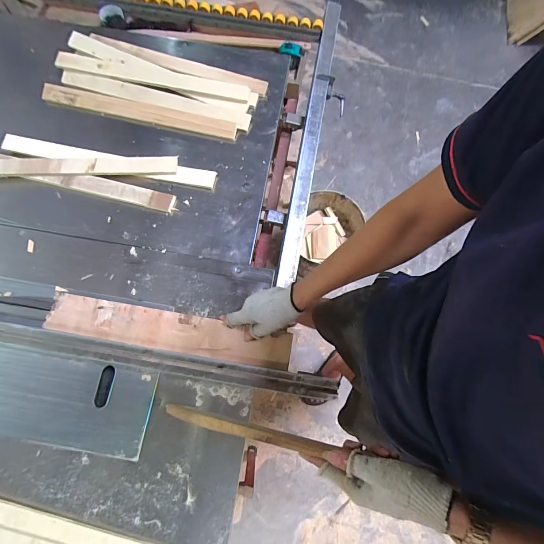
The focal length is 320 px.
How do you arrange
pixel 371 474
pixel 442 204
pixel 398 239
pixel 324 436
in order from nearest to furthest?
pixel 371 474, pixel 442 204, pixel 398 239, pixel 324 436

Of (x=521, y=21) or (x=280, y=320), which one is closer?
(x=280, y=320)

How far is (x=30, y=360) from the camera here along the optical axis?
621 mm

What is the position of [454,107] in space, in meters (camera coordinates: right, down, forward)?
(0.849, -0.765, 1.481)

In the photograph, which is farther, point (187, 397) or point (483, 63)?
point (483, 63)

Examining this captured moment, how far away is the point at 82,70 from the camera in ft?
2.529

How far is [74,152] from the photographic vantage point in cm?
71.8

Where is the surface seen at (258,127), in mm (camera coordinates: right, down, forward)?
(-31, -347, 766)

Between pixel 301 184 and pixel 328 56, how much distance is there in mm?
370

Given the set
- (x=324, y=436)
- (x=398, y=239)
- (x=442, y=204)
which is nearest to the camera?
(x=442, y=204)

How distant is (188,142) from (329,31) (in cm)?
47.3

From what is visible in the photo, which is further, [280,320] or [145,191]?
[145,191]

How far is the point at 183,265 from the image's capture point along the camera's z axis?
68.1cm

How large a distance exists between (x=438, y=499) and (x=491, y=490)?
54 mm

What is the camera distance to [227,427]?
438mm

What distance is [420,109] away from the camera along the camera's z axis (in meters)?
1.519

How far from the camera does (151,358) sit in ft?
1.962

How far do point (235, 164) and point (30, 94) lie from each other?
0.536m

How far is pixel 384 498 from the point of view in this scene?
0.359 m

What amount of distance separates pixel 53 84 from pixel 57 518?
91.9 centimetres

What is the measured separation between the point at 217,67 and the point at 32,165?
1.625 feet

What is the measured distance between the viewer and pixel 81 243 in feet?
2.242

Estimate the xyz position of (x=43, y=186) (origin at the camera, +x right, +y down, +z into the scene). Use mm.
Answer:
(-508, -189, 709)
